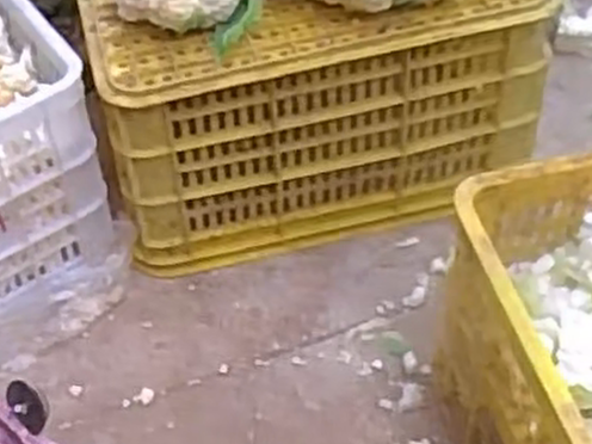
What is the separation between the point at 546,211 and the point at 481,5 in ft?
0.867

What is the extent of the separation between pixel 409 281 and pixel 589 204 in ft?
0.880

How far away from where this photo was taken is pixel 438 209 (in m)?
1.236

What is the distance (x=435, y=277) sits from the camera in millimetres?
1179

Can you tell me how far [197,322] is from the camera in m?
1.143

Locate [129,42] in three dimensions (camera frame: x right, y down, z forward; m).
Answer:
(-0.188, -0.203, 1.058)

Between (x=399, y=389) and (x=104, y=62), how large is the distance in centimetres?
48.8

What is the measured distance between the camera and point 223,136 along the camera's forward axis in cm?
105.7

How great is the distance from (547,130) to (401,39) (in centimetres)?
41.2

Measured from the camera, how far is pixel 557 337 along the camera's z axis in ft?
2.877

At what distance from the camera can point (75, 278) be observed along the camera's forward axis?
3.764ft

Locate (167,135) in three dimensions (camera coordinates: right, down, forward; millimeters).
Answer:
(-141, -95, 1033)

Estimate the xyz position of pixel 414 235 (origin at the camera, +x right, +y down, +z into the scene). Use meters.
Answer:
(0.147, 0.018, 1.225)

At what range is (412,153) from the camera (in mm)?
1169

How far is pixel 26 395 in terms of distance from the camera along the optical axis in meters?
0.388

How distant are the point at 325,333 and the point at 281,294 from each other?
0.255 ft

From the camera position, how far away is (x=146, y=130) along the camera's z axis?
1.027 metres
